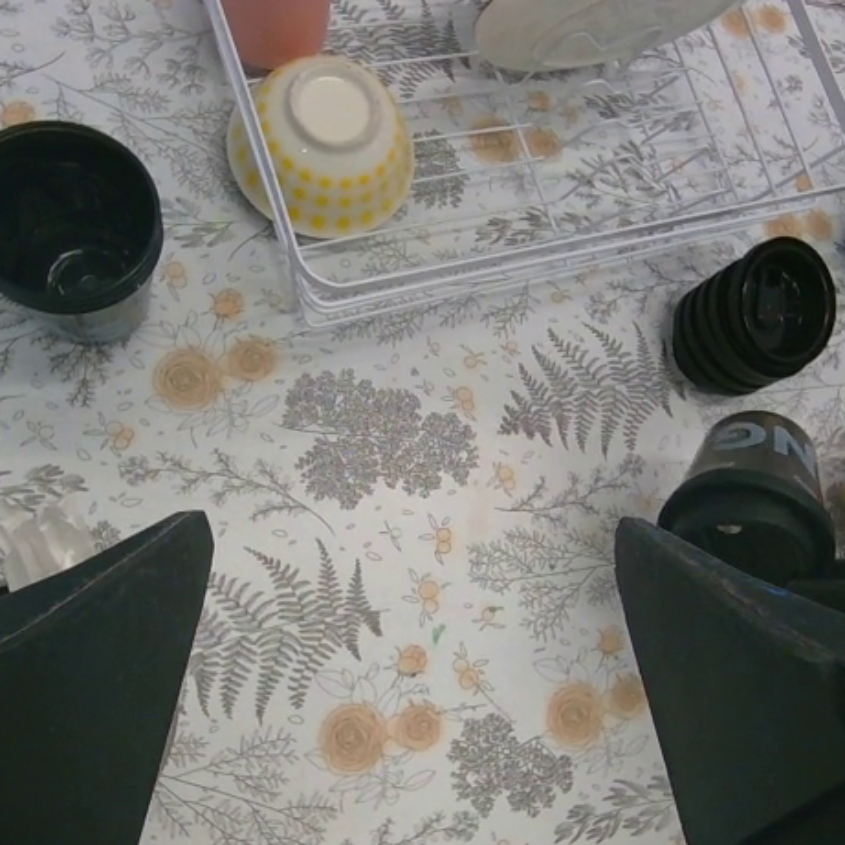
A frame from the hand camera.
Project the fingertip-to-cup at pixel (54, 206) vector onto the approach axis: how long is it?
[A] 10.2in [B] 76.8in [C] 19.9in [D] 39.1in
[A]
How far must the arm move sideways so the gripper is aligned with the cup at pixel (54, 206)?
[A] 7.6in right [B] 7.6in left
[B]
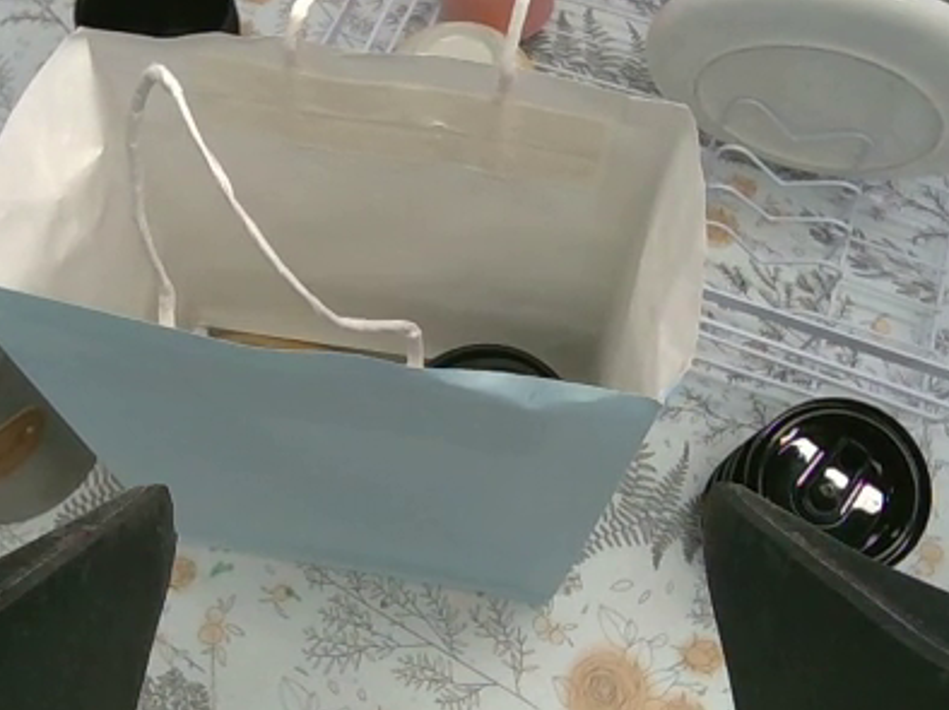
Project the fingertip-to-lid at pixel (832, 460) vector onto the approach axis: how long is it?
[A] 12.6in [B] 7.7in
[B]
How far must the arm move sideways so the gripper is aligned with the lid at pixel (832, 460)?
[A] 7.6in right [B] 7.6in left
[A]
